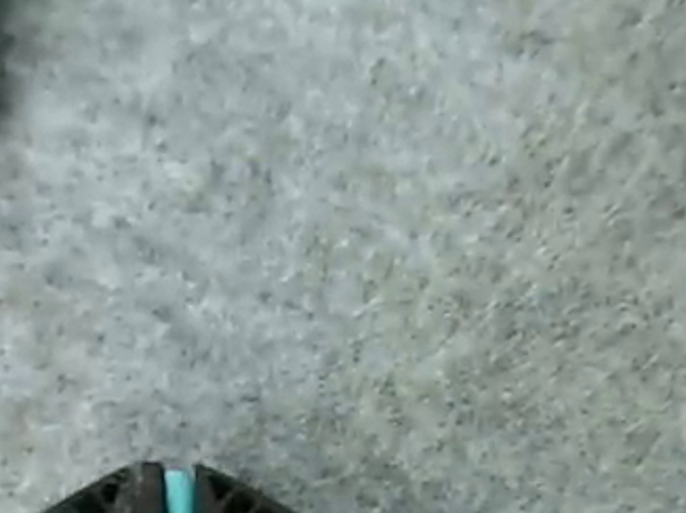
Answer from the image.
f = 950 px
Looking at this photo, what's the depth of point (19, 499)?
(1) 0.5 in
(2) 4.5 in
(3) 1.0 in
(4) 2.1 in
2
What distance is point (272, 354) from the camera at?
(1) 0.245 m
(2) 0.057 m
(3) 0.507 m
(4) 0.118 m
4
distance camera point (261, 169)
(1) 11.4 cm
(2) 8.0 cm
1
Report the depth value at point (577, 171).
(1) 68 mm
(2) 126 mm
2
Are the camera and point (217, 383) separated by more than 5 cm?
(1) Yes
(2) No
1
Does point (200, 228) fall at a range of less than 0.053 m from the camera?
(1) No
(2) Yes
1
